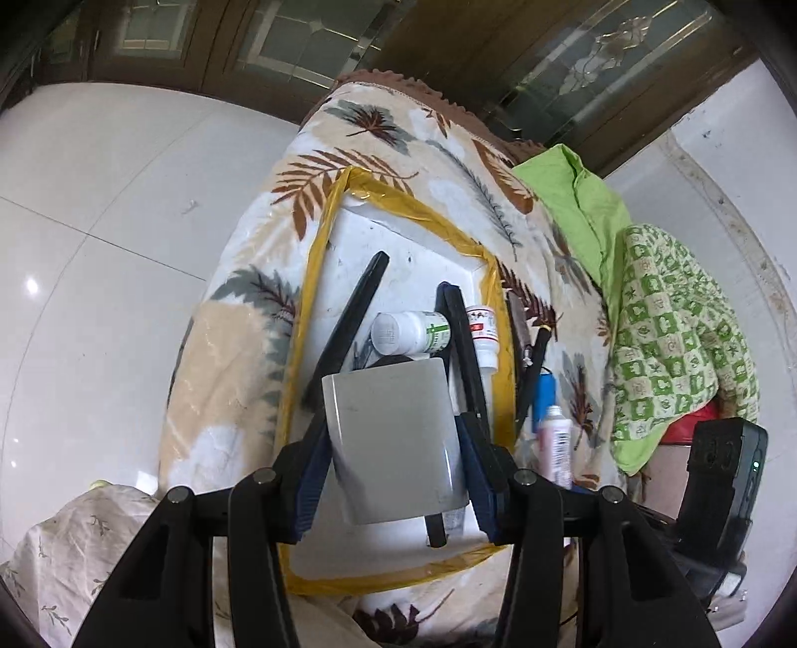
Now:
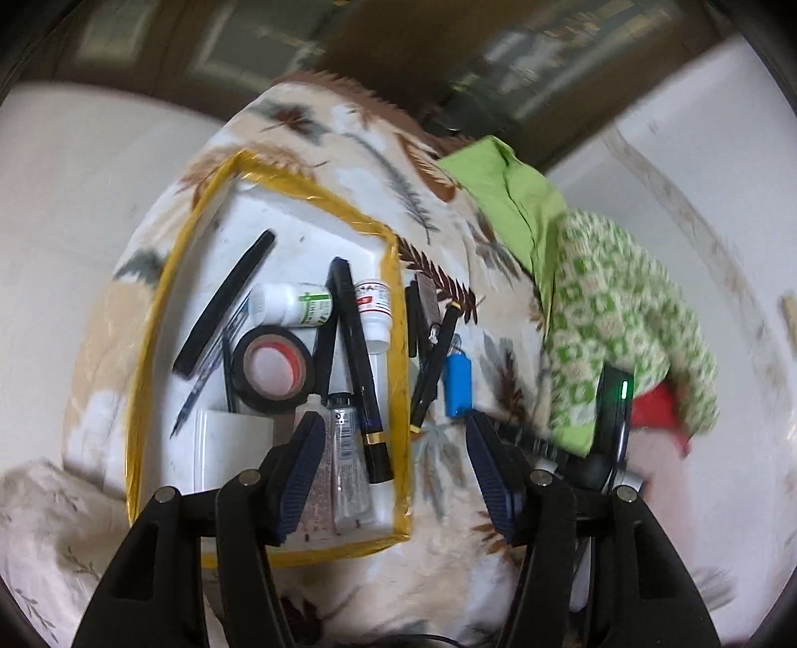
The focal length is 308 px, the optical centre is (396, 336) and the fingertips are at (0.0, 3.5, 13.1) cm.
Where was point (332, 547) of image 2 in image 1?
[454, 555]
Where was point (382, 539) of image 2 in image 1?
[486, 547]
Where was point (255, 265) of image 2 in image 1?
[372, 290]
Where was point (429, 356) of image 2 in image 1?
[523, 376]
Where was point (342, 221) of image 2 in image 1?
[447, 242]
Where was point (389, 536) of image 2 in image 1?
[488, 545]
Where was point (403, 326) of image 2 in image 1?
[509, 352]
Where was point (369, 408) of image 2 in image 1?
[485, 432]
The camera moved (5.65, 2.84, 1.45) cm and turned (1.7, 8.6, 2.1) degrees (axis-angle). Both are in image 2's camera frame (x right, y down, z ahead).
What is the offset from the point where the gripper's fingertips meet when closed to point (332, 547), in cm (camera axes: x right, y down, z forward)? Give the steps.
Match in image 1: (454, 555)
Lens distortion: too large to triangulate
Depth by eye ≈ 16.2 cm
Right of the camera ≈ -4.1 cm
Down from the camera ≈ 13.6 cm
Offset = (right, down, depth) - fingertips = (-4.1, 13.6, 16.2) - (0.0, 3.5, 13.1) = (-4.1, 10.1, 3.1) cm
Between the fingers? no
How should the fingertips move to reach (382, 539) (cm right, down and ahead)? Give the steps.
Match in image 1: (486, 547)
Lens distortion: too large to triangulate
Depth by eye ≈ 18.7 cm
Right of the camera ≈ -1.0 cm
Down from the camera ≈ 14.6 cm
Offset = (right, down, depth) - fingertips = (-1.0, 14.6, 18.7) - (0.0, 3.5, 13.1) = (-1.0, 11.1, 5.6) cm
Between the fingers? no
